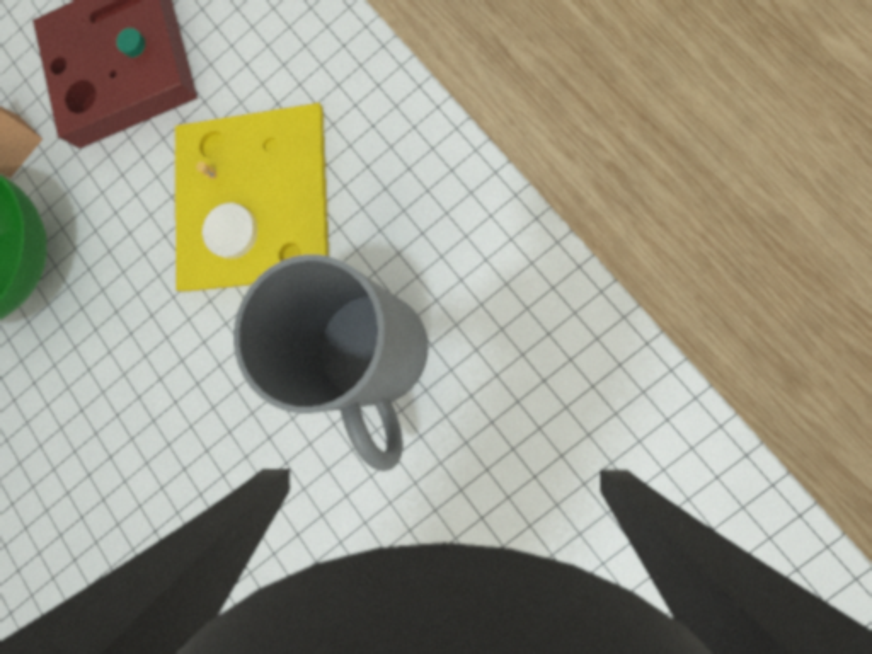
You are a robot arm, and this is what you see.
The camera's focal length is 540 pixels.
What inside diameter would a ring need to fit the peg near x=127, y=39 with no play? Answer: approx. 0.018 m
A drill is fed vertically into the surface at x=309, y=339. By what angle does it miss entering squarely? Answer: approx. 90°
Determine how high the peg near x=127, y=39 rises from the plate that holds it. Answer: approx. 0.006 m
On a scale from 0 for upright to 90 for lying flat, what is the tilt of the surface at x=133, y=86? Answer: approx. 90°
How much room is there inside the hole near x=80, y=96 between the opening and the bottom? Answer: approx. 0.016 m
